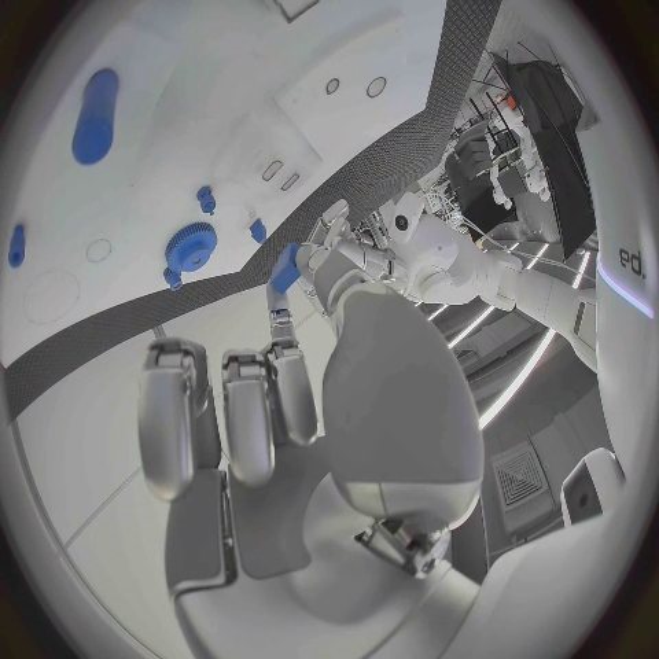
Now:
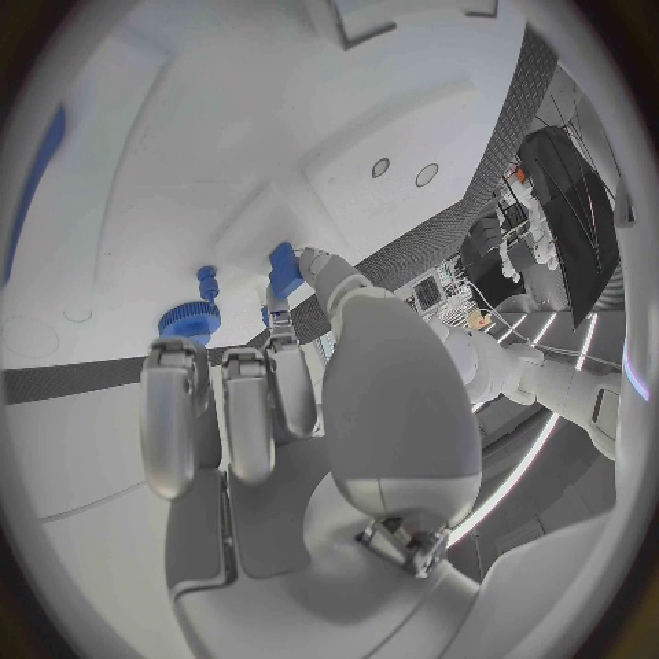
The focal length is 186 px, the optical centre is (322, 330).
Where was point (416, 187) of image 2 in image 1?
[369, 98]
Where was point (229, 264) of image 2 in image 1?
[223, 181]
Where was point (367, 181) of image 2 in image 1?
[323, 98]
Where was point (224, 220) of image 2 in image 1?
[218, 145]
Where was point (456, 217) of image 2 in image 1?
[426, 129]
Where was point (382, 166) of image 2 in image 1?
[334, 85]
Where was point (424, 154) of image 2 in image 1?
[370, 71]
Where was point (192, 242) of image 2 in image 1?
[194, 166]
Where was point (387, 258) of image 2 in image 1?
[362, 171]
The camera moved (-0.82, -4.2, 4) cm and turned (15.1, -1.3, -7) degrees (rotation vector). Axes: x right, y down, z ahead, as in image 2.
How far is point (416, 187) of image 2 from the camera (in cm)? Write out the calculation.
In image 1: (369, 98)
Lens distortion: too large to triangulate
Depth by eye ≈ 12.7 cm
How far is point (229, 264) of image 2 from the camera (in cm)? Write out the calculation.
In image 1: (223, 181)
Lens distortion: too large to triangulate
Depth by eye ≈ 12.7 cm
